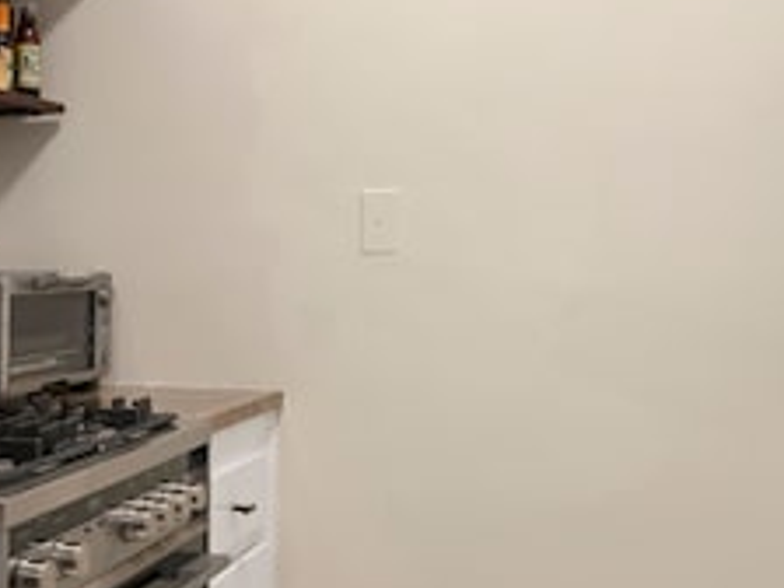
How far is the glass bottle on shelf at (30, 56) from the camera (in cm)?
250.2
